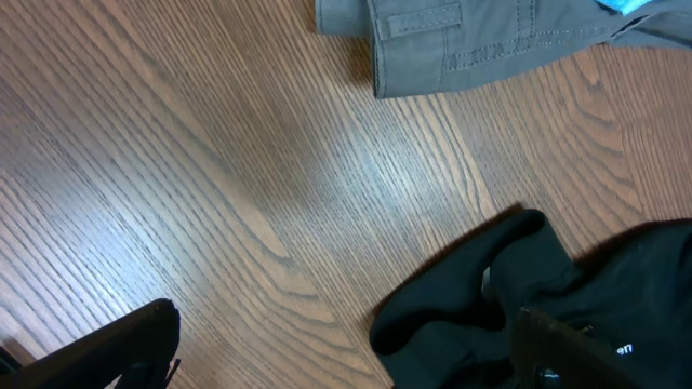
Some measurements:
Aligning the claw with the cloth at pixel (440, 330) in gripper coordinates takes 75 mm right and 149 mm down.
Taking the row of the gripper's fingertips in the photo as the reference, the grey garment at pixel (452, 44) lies above it.
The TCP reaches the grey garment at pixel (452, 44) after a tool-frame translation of 57 mm right, 62 mm up and 136 mm forward.
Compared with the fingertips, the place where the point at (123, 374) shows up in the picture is lower.
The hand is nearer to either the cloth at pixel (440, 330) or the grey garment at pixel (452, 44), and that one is the grey garment.
